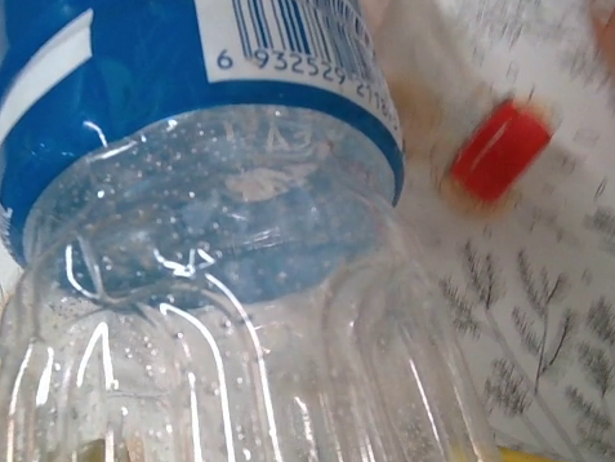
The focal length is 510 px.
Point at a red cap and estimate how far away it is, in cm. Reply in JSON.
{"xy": [499, 151], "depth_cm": 14.7}
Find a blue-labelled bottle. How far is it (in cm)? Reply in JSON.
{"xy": [192, 81], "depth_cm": 7.7}
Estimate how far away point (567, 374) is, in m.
0.17
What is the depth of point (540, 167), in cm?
19.2
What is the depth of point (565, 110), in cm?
19.8
